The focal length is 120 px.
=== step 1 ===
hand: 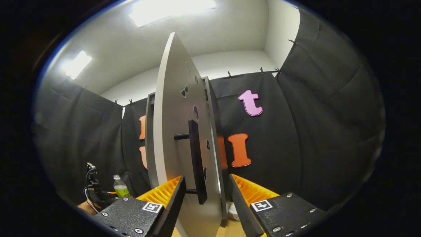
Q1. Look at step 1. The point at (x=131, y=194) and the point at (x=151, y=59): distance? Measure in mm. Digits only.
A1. 2335

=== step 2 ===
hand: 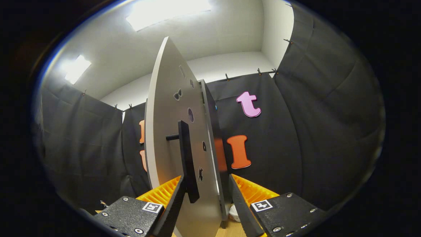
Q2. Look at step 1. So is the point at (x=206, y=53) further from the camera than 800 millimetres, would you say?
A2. Yes.

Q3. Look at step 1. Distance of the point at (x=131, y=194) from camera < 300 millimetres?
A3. No.

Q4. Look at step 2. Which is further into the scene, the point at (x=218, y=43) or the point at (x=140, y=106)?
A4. point at (x=218, y=43)

